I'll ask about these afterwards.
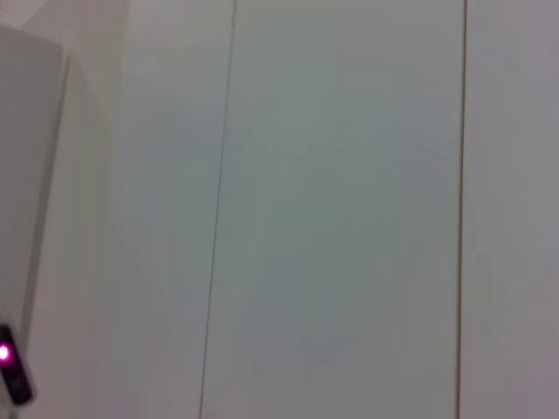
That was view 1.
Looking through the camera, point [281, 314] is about 59.8 cm away.
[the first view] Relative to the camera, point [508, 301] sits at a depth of 40.8 cm.
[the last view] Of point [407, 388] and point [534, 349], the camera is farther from point [407, 388].
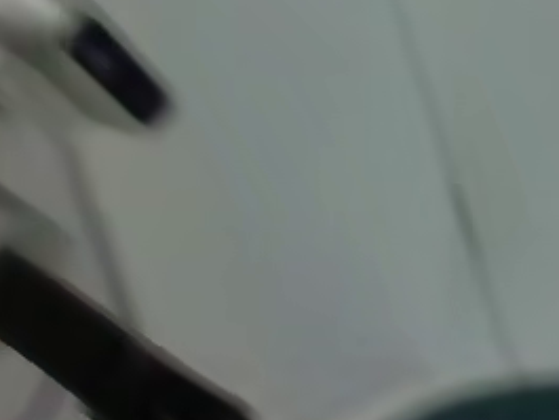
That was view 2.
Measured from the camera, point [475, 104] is 71.1 cm away.
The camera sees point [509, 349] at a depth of 77.9 cm.
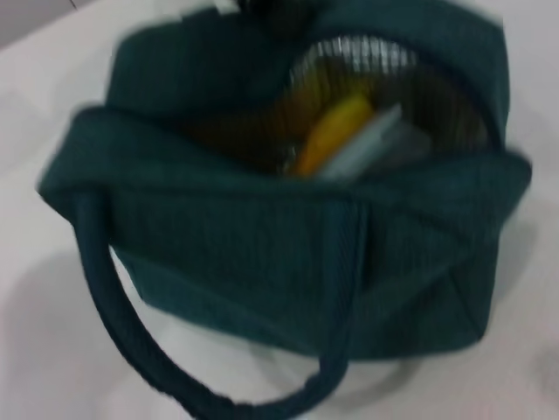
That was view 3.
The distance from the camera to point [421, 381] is 31.6 cm.
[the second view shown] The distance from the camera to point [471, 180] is 74.5 cm.
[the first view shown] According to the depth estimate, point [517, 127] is 41.4 cm from the camera.
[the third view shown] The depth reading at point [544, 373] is 30.8 cm.
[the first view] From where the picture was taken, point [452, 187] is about 45.0 cm away.
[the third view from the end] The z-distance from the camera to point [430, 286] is 45.7 cm.
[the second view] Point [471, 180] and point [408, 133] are 6.5 cm apart.
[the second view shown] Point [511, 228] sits 72.9 cm from the camera.
